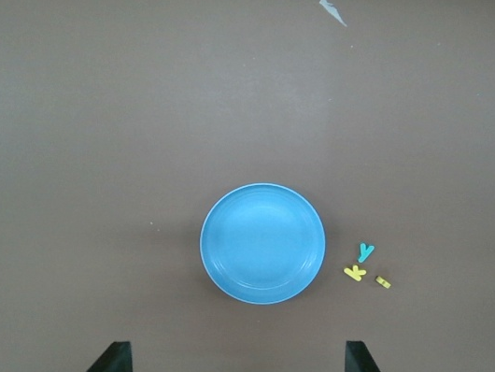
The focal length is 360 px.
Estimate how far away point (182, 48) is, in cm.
54.4
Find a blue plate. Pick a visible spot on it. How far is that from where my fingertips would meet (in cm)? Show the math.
Where the fingertips would meet: at (239, 349), depth: about 16.4 cm
Blue plate: at (262, 240), depth: about 59.1 cm
Forward = object depth - fingertip depth = 59.1 - 16.4 = 42.7 cm
Right of the fingertips: about 1.1 cm
Down from the fingertips: about -1.6 cm
Total distance = sqrt(forward^2 + right^2 + down^2) = sqrt(42.7^2 + 1.1^2 + (-1.6)^2) = 42.7 cm
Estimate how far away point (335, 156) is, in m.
0.58
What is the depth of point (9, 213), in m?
0.58
